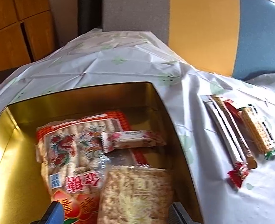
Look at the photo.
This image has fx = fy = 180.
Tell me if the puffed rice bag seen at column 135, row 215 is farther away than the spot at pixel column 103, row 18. No
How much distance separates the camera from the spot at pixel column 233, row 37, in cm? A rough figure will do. 82
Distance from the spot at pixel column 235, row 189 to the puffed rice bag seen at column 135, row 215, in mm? 142
